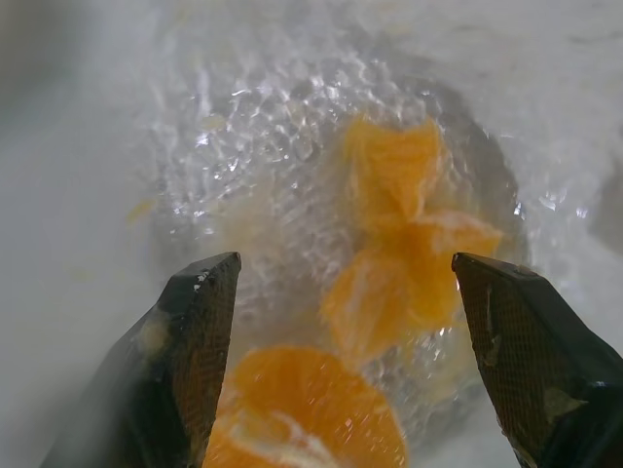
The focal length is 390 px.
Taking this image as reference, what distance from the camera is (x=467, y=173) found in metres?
0.136

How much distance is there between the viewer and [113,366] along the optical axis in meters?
0.060

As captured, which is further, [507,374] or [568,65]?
[568,65]

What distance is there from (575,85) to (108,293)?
18.8 centimetres

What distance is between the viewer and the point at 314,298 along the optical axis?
0.462 ft

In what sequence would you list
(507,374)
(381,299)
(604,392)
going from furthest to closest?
(381,299) → (507,374) → (604,392)

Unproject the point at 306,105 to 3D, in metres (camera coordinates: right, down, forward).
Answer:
(-0.001, -0.047, 0.141)

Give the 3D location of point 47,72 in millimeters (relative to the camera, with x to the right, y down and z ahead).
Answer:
(-100, -62, 145)

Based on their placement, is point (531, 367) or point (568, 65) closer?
point (531, 367)

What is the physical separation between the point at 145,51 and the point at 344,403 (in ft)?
0.470

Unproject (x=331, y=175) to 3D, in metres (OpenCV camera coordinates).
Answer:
(0.008, -0.021, 0.140)

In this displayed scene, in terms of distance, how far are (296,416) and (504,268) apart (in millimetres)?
70

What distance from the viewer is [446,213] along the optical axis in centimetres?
12.3

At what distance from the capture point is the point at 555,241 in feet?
0.438

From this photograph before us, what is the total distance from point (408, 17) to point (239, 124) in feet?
0.234

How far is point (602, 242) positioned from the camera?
0.434ft

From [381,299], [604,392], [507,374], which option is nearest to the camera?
[604,392]

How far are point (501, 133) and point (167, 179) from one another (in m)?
0.123

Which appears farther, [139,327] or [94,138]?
[94,138]

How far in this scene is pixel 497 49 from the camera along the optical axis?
0.439ft

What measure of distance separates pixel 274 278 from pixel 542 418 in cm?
9.6

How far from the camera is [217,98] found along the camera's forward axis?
0.470 feet

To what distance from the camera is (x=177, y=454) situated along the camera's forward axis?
63mm
